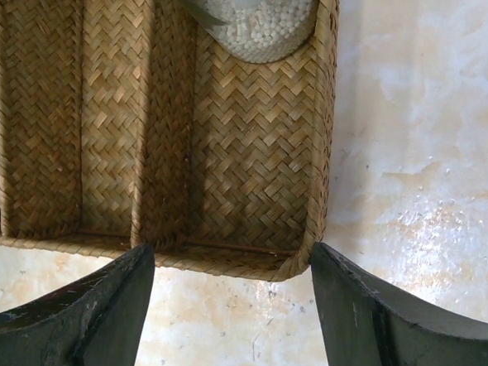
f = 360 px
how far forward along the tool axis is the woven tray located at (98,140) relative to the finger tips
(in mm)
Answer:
Approx. 109 millimetres
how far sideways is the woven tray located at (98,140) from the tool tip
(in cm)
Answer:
Left 9.4 centimetres
